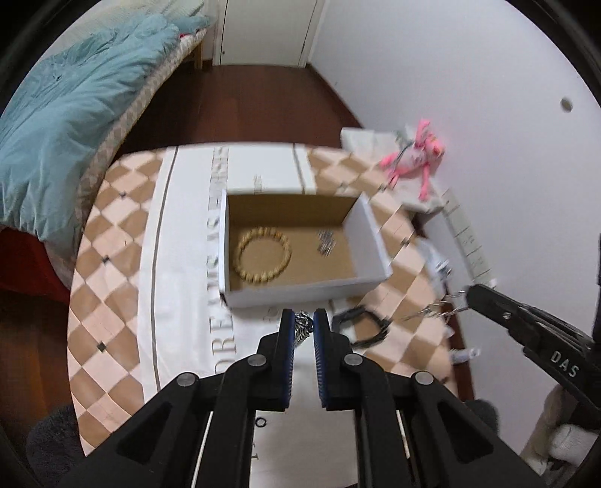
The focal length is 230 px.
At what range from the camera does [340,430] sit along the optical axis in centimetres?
21.5

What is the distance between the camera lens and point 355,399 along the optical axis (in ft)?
0.213

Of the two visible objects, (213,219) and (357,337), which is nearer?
(357,337)

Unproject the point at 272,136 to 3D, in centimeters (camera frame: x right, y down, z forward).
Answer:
(-15.5, -63.0, 110.8)

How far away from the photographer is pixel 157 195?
0.301 m

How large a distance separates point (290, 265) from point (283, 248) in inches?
1.04

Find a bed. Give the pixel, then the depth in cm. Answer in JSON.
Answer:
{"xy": [124, 124], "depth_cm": 39.4}

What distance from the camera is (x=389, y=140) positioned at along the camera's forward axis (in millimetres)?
911

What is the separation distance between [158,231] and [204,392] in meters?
0.279

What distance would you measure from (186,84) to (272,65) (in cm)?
93.4

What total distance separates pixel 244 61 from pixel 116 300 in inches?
93.99

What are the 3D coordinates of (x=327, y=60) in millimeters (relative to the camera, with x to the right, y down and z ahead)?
(211, -1628, 1410)

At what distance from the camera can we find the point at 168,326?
22.8cm

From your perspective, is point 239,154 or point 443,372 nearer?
point 443,372

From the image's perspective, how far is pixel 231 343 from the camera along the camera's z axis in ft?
0.784

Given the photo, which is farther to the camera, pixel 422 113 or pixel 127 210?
pixel 422 113

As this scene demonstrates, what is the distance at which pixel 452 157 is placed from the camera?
0.687m

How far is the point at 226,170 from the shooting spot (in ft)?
1.153
